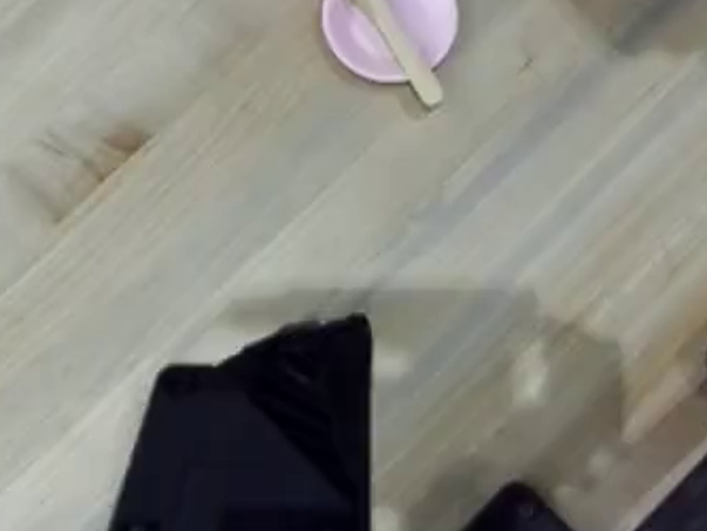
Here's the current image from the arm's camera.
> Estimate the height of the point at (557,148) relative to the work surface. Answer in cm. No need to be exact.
0
